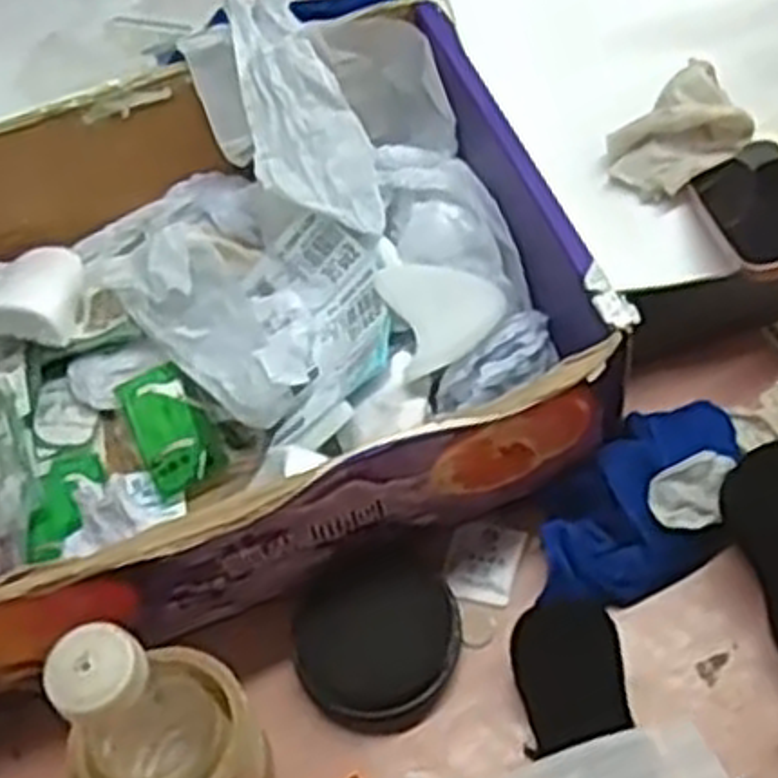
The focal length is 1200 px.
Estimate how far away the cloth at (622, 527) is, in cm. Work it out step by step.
Edge pixels: (634, 413), (634, 603)
Physical size ≈ 11.3 cm
Size in pixels = 603 - 413 = 190 px
Distance = focal length * physical size / size in pixels = 1200 * 11.3 / 190 = 71.4 cm
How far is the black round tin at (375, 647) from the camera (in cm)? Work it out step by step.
Edge pixels: (390, 539), (390, 734)
Physical size ≈ 11.0 cm
Size in pixels = 734 - 539 = 195 px
Distance = focal length * physical size / size in pixels = 1200 * 11.0 / 195 = 67.7 cm
